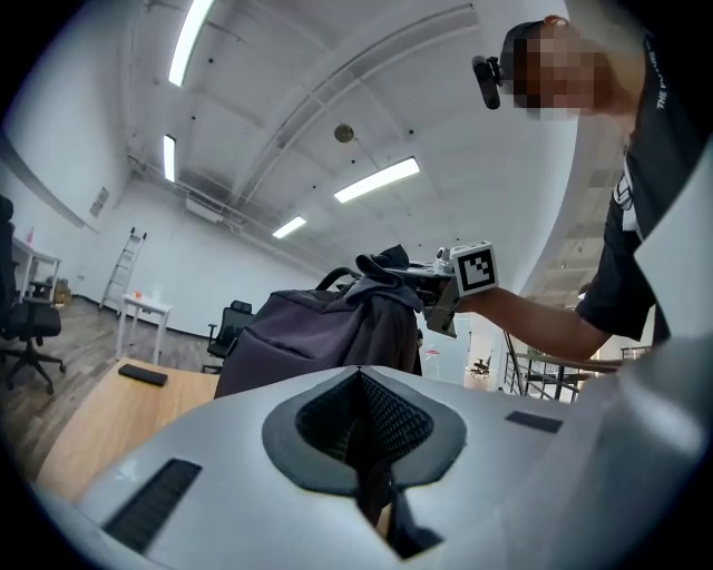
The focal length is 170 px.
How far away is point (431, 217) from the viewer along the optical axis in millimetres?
3595

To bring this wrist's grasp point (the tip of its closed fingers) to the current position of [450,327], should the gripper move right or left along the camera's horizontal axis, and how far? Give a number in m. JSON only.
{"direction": "right", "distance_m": 0.153}

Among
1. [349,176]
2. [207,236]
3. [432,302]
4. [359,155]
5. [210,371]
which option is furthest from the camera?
[207,236]

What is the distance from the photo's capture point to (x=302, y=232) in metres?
4.849

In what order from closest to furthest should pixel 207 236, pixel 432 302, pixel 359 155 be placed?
pixel 432 302 < pixel 359 155 < pixel 207 236

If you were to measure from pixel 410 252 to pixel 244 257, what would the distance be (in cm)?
490.7

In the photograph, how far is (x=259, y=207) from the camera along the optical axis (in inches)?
150.78

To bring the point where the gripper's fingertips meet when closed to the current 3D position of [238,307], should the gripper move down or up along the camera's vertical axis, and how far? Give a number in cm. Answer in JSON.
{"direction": "down", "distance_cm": 30.0}

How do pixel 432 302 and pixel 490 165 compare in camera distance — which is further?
pixel 490 165

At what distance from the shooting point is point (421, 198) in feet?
10.245

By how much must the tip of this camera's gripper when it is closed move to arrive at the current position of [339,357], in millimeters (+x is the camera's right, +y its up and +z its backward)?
(-26, -18, -48)

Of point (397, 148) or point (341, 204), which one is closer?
point (397, 148)

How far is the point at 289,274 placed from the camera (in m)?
5.047

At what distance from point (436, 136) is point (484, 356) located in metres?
5.814

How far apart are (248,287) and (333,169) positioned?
3585 millimetres

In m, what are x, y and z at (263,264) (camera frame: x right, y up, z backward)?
(-2.690, 0.601, -4.457)

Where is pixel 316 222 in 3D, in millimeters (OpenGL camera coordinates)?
(-1095, 1717, -4347)

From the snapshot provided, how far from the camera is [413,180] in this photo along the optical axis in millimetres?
2746

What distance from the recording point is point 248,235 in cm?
377.0

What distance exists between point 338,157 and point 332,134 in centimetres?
44.2

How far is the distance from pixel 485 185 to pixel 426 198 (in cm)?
118.2

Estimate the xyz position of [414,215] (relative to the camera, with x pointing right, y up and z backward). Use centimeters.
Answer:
(133.8, 163.1, -365.0)

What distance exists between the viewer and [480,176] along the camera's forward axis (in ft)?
7.431

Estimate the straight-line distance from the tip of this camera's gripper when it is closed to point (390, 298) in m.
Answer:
0.097

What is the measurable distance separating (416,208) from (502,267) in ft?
11.915

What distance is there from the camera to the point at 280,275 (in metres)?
4.817

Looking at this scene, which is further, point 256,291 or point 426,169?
point 256,291
